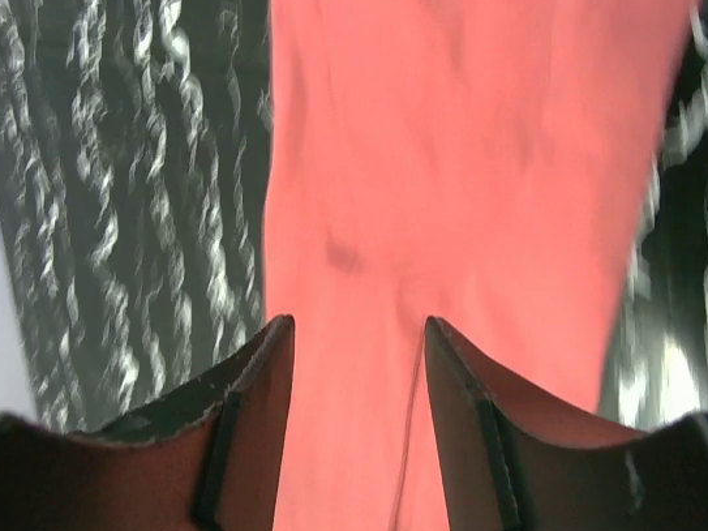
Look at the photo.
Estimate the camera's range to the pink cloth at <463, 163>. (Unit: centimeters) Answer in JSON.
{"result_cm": 29.1}
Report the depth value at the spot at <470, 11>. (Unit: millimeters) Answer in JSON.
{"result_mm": 273}
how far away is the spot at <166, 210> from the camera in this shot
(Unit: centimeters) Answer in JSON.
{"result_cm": 45.2}
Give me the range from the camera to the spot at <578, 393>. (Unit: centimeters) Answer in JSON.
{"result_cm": 28.0}
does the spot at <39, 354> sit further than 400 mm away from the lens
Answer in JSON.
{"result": true}
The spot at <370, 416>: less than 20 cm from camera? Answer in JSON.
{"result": false}
